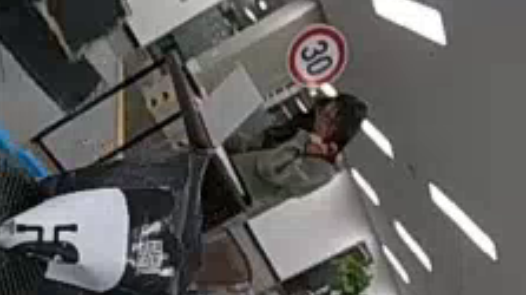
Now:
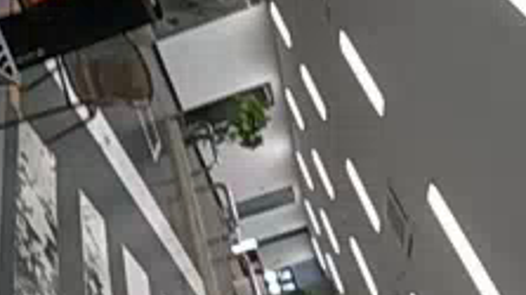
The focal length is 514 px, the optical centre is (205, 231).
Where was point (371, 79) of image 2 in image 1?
[473, 224]
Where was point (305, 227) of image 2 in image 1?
out of view
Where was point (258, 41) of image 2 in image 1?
[346, 205]
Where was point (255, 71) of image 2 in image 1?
[348, 233]
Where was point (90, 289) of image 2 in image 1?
out of view
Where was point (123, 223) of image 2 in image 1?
out of view
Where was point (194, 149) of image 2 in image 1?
out of view
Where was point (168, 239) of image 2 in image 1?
out of view
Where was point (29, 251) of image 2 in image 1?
out of view
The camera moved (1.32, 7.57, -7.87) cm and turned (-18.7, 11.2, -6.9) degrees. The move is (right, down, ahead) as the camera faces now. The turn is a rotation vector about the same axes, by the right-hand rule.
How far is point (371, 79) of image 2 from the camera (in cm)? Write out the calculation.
In image 1: (473, 224)
Lens distortion: small
With the camera's turn undone = (473, 224) rotated by (18.7, -11.2, 6.9) degrees = (374, 83)
Disparity in y = 83 - 79 = 4 px, too small to triangulate
Depth by eye ≈ 497.0 cm
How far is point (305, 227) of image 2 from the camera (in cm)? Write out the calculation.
In image 1: out of view, so can't triangulate
Depth by eye ≈ 812.5 cm
